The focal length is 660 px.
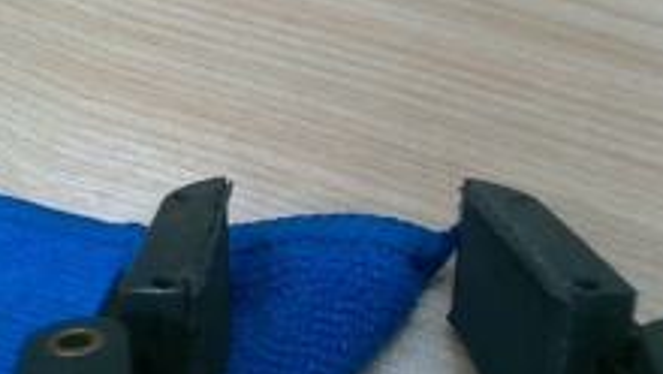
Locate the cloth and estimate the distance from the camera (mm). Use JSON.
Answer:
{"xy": [314, 282], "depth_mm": 94}

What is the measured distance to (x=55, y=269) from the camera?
0.332ft

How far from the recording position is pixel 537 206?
0.089 m

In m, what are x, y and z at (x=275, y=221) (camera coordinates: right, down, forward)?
(-0.010, 0.006, 0.116)

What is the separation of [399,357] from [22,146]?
0.090 meters

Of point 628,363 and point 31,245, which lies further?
point 31,245

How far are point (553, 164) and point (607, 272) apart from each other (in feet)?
0.185

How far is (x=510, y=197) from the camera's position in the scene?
0.091 metres

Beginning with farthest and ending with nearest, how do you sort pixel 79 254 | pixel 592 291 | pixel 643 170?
pixel 643 170 → pixel 79 254 → pixel 592 291

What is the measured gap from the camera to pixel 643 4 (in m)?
0.142

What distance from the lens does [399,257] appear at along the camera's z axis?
3.76 inches

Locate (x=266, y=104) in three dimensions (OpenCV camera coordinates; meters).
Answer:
(-0.014, -0.017, 0.136)

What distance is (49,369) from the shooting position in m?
0.061

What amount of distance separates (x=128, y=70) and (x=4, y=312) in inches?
2.54

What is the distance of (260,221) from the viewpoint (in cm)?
12.1

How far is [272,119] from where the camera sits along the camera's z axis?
13.5 cm

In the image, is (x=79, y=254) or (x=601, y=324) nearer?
(x=601, y=324)

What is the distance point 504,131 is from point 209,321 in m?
0.077
